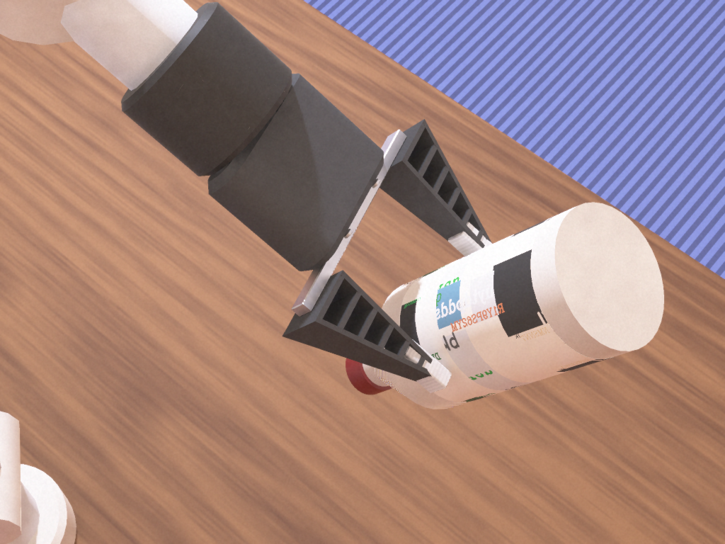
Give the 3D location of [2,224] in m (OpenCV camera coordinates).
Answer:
(-0.267, -0.035, 0.908)

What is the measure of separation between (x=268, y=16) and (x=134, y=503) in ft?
1.372

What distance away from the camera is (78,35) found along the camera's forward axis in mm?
530

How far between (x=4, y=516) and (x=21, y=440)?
0.526 feet

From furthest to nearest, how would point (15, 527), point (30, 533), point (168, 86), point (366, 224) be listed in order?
1. point (366, 224)
2. point (30, 533)
3. point (15, 527)
4. point (168, 86)

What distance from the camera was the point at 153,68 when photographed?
531mm

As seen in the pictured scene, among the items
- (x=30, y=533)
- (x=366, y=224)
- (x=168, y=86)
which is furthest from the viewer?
(x=366, y=224)

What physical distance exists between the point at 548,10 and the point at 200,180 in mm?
1281

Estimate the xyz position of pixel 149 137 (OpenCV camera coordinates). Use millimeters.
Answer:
(-165, -104, 945)

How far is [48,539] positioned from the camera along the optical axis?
75.7 centimetres

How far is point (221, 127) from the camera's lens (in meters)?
0.533

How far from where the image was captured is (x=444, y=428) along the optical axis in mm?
827

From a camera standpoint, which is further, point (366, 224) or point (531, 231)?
point (366, 224)

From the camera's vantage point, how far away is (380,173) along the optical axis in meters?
0.601

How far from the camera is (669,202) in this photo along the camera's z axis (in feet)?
6.180

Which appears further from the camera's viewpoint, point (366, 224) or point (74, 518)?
point (366, 224)

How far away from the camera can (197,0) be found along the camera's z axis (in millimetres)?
1011

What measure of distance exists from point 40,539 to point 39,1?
0.375 metres

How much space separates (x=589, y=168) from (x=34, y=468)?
1.297 m

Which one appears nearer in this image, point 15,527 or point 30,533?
point 15,527

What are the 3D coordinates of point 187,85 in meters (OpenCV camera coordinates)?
(-0.075, -0.080, 0.525)

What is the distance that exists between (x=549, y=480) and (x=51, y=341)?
0.358 m

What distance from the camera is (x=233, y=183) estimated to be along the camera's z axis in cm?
54.1
